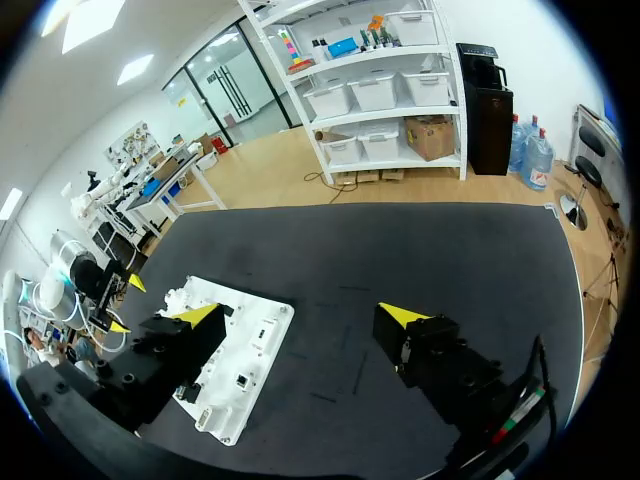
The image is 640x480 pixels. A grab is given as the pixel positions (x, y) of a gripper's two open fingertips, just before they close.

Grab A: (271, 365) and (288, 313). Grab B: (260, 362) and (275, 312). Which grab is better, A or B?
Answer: B

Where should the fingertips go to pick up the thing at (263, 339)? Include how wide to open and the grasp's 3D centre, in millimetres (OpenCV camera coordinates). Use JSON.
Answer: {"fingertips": [[248, 332], [288, 343]], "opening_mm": 72, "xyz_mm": [-59, 147, 272]}

